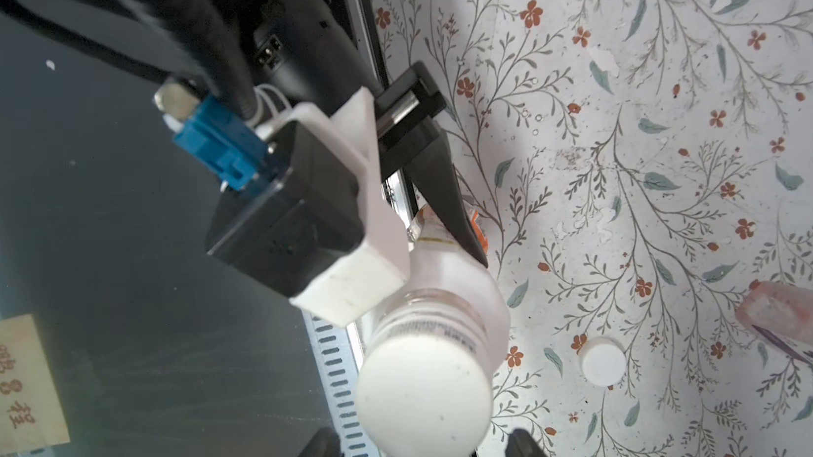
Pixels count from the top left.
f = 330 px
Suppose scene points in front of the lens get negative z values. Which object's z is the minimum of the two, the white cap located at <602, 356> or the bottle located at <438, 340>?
the white cap

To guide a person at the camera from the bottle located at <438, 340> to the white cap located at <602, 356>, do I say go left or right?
right

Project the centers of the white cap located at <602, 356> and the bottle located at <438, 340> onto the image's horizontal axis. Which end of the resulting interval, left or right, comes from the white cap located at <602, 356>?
right

